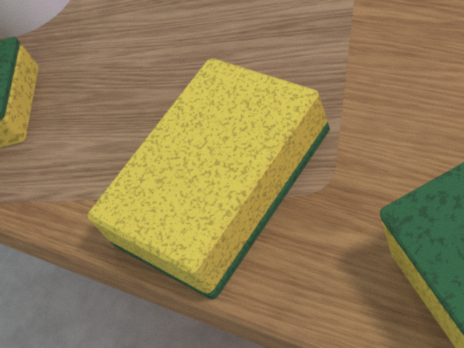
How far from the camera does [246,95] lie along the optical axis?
35.7 centimetres

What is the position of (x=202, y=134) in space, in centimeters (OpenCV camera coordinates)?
(-1.5, -2.0, 35.2)

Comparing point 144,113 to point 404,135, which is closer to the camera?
point 404,135

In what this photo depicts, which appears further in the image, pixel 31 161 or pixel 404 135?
pixel 31 161

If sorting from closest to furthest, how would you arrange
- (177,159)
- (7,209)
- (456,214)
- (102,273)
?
(456,214) → (177,159) → (102,273) → (7,209)

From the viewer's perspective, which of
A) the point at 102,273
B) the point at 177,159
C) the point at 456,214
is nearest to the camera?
the point at 456,214

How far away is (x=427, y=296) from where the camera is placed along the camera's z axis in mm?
283

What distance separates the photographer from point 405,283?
1.011 feet

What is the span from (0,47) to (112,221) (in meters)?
0.18

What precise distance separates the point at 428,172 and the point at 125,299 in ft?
3.02

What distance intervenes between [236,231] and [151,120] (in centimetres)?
11.6

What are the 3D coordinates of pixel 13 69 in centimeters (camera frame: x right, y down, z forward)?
(-13.6, -6.5, 43.9)

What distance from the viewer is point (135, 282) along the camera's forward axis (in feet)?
1.16

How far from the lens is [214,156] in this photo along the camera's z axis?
1.119 feet

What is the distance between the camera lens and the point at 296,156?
1.142ft

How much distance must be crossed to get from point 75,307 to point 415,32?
95.7 centimetres

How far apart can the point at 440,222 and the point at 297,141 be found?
0.09m

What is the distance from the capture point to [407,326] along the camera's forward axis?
0.30 meters

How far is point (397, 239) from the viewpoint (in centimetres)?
27.9

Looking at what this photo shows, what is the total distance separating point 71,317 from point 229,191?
94.9 centimetres

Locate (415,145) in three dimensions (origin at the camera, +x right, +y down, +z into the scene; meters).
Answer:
(0.091, -0.014, 0.347)

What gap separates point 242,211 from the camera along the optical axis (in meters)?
0.32

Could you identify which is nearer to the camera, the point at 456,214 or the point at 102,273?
the point at 456,214
